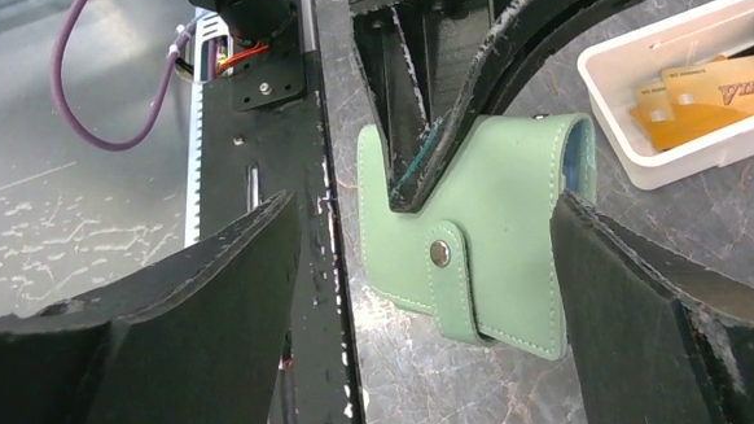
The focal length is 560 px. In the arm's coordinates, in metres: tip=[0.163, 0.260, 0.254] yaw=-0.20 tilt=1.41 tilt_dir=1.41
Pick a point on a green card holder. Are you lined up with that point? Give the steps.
Green card holder: at (459, 258)
Going straight down, the gripper lands at: (466, 268)
Gap right in the picture: about -0.002 m
Gap up in the picture: about 0.003 m
Picture right, in the arm's axes = (cos(yaw), sin(yaw)) = (cos(-0.20), sin(-0.20)) = (0.980, -0.199)
Picture up, in the arm's axes = (-sin(yaw), cos(yaw)) = (0.199, 0.980)
Move = gap right * picture right + gap up * picture up = -0.002 * (0.980, -0.199) + 0.003 * (0.199, 0.980) = (-0.001, 0.003) m
New position = tip + move = (0.163, 0.260) + (-0.001, 0.003) = (0.162, 0.263) m
Distance to move = sqrt((-0.001)^2 + 0.003^2) = 0.003 m
Lined up (within 0.02 m)? 0.003 < 0.02, so yes
